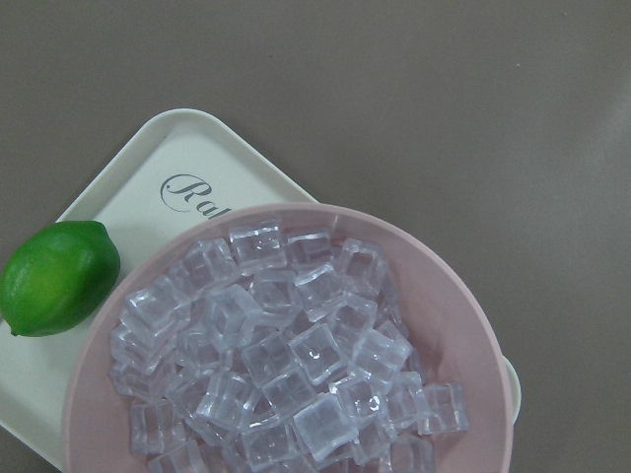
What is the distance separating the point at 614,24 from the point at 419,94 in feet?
0.53

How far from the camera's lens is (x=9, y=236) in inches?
11.11

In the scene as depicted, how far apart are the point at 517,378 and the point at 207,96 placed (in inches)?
11.03

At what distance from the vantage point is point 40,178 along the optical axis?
28.6cm

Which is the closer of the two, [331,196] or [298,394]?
[298,394]

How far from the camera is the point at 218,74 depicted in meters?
0.30

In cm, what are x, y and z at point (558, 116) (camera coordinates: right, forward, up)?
(17.5, 32.9, 8.8)

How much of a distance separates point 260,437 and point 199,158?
0.566ft

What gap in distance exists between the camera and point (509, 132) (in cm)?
32.5

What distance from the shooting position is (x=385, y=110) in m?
0.32

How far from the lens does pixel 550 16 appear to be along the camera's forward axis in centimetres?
33.2

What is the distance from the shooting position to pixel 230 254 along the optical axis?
217mm

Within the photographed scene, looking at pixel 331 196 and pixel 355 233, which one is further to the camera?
pixel 331 196

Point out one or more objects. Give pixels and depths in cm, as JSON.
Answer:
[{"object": "ice", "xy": [316, 350], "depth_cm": 23.0}]

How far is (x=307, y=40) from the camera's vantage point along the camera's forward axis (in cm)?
31.1

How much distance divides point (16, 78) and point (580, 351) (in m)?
0.42

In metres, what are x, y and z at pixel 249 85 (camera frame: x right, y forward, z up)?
(-0.044, 0.305, 0.102)

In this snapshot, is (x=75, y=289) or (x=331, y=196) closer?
(x=75, y=289)
